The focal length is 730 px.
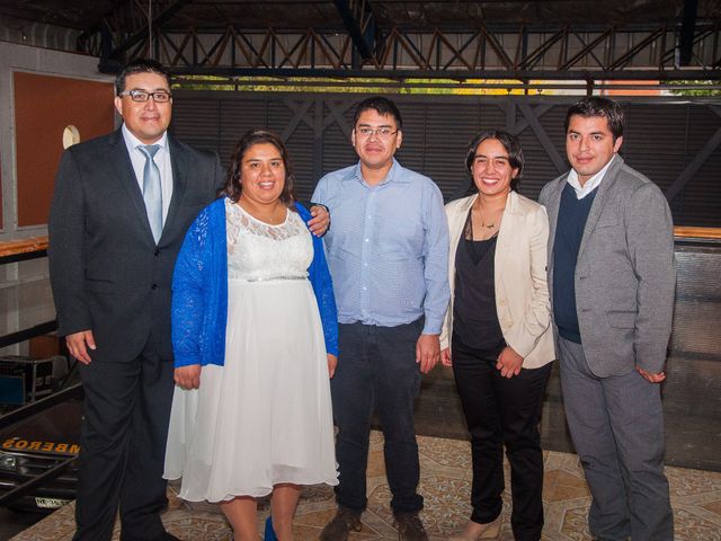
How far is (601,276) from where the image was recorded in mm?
2436

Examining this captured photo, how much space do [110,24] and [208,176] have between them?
9.29 meters

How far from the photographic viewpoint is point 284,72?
417 inches

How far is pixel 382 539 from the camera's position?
113 inches

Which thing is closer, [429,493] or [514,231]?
[514,231]

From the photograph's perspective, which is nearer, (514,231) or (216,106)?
(514,231)

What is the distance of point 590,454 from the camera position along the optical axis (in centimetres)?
269

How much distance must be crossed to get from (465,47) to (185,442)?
917cm

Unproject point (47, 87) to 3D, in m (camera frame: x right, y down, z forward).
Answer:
(-4.02, -2.35, 9.39)

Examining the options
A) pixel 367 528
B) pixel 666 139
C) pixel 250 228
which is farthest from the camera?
pixel 666 139

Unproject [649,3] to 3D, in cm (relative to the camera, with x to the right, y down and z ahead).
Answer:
(350, -323, 885)

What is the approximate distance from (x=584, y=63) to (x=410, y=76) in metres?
2.62

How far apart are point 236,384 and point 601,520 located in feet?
4.87

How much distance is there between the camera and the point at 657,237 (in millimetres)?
2350

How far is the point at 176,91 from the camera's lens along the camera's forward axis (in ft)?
39.0

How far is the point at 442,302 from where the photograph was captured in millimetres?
2678

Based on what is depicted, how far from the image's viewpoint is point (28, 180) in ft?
30.5

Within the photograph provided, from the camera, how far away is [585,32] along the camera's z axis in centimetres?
998

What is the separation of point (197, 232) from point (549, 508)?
1949mm

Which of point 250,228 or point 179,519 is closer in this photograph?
point 250,228

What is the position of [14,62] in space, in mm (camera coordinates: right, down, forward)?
(-4182, -2509, 8812)

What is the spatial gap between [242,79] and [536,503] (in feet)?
33.0

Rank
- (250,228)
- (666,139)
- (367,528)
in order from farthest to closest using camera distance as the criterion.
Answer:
(666,139) → (367,528) → (250,228)
